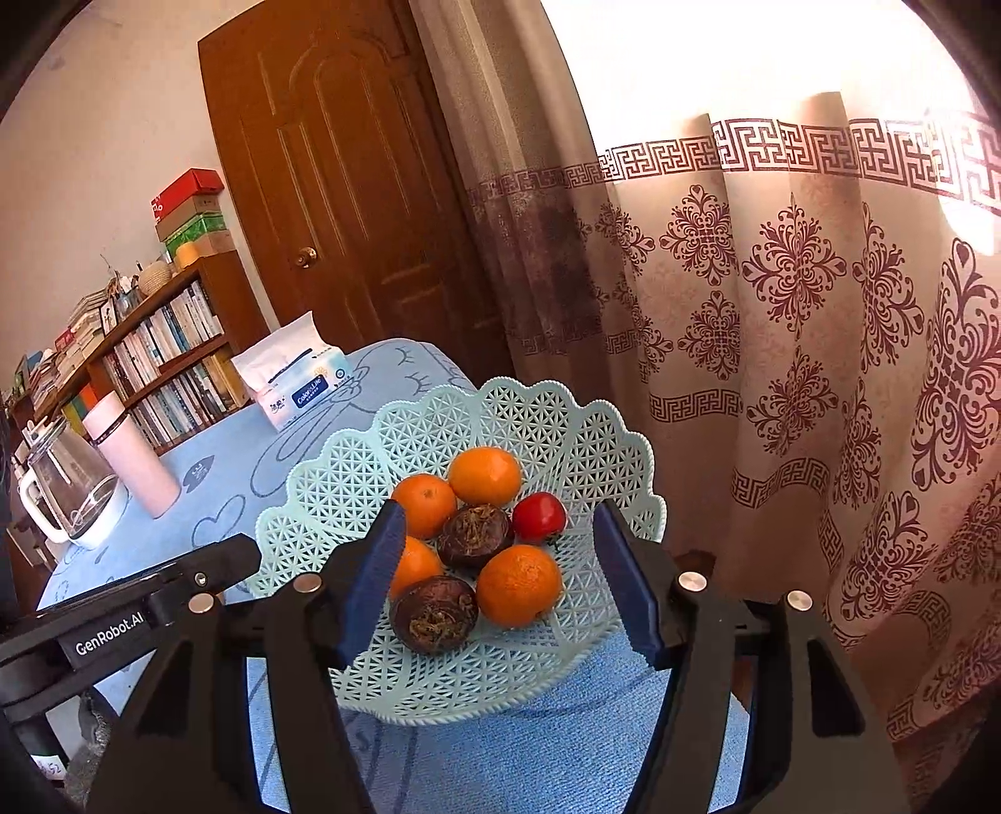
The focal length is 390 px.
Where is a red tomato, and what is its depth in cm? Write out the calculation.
Position in the image: (538, 517)
Edges: (514, 532), (561, 504)
Apparent size = sqrt((561 - 514)^2 + (532 - 504)^2) = 55 px
True size ≈ 2.9 cm
Depth = focal length * true size / apparent size = 390 * 2.9 / 55 = 20.6 cm
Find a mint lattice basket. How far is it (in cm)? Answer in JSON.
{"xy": [350, 464], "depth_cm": 24.8}
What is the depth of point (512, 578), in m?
0.15
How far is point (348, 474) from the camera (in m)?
0.24
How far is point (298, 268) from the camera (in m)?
1.14
